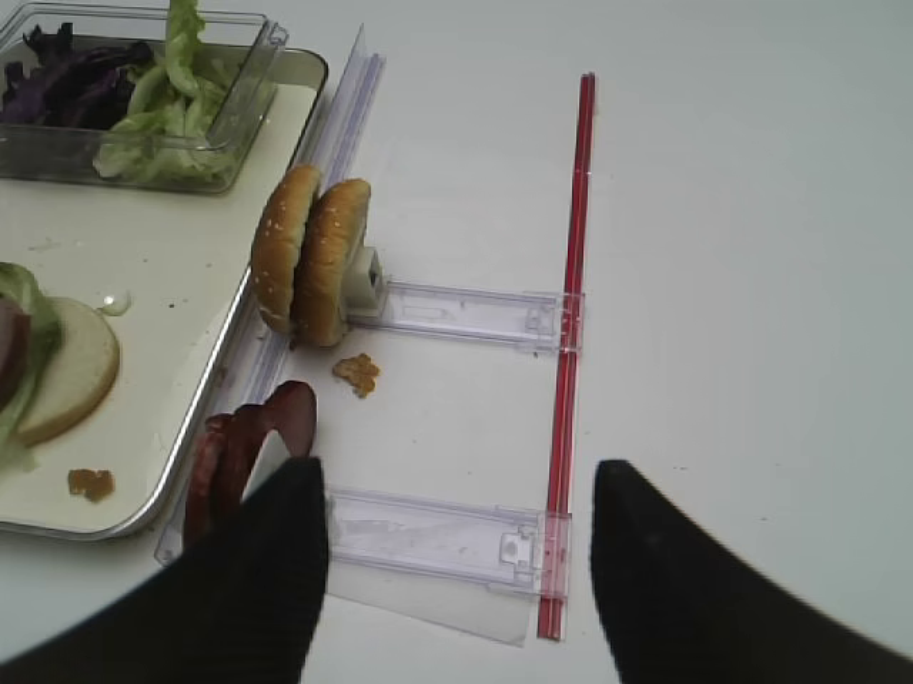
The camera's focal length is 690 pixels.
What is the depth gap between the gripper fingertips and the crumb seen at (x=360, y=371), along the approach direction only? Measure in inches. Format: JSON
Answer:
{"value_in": 9.7}
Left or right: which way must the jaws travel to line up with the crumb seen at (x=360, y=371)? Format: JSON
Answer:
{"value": "left"}
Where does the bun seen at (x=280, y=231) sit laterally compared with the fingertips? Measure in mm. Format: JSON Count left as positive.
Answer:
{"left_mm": 81}
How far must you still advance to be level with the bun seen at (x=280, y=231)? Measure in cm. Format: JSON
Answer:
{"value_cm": 21.4}
